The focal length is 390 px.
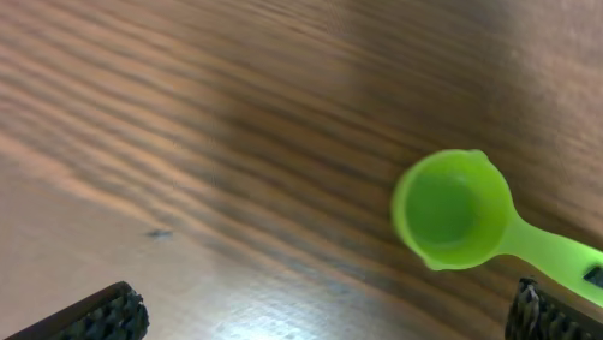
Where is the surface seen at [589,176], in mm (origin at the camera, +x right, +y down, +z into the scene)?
(132, 3, 169)

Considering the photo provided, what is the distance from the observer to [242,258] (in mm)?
173

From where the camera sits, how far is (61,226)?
0.588 ft

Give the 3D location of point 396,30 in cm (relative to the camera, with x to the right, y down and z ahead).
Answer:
(4.5, -6.6, 18.1)

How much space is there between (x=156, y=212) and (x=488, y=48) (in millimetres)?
170

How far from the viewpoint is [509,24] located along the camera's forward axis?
0.18 m

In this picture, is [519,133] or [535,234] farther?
[519,133]

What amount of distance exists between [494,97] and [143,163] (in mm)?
163

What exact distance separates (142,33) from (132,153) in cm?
5.7

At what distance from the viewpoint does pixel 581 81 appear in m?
0.17

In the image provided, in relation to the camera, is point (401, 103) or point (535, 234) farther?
point (401, 103)

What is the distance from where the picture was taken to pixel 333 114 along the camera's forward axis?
0.18 meters

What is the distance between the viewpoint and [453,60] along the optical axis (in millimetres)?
178

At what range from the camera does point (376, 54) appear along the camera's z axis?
180 millimetres

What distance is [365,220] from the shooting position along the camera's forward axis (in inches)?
6.76

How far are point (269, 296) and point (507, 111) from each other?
0.448 ft

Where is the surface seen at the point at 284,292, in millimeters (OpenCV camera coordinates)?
(-7, 53, 170)

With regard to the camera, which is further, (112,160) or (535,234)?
(112,160)

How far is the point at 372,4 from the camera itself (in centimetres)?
18.3

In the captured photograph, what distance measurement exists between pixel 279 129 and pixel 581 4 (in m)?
0.16

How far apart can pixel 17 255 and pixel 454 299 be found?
0.633 feet
